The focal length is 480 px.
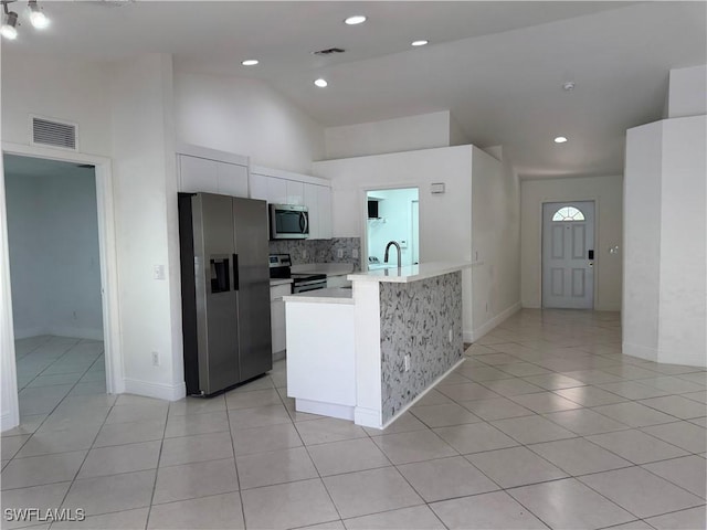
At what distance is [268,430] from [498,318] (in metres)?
4.75

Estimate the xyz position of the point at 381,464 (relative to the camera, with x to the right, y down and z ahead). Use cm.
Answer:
(16, 116, 279)

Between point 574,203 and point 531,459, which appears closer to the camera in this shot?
point 531,459

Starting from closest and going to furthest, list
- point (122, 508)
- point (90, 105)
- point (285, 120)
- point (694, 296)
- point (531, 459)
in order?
1. point (122, 508)
2. point (531, 459)
3. point (90, 105)
4. point (694, 296)
5. point (285, 120)

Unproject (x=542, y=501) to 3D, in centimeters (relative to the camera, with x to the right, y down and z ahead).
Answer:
(94, 118, 237)

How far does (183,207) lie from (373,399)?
218 cm

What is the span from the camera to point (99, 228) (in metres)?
4.12

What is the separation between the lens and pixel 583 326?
7004mm

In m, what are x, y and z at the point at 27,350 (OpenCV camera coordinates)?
(-4.07, 1.07, 5.95)

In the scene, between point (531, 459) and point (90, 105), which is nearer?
point (531, 459)

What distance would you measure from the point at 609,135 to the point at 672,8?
270 cm

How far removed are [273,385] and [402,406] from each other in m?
1.30

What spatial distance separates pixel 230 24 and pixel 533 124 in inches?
173

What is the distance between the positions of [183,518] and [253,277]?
2364 millimetres

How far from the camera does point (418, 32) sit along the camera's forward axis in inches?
157

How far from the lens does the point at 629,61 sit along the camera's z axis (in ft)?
15.5

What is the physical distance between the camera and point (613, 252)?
327 inches

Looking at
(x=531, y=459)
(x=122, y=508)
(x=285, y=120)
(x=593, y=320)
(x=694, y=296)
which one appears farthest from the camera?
(x=593, y=320)

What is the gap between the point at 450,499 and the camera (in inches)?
94.7

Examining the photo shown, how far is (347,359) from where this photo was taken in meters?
3.43

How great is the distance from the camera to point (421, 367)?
157 inches

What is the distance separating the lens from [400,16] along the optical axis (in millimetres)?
3586

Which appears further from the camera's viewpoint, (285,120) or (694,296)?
(285,120)
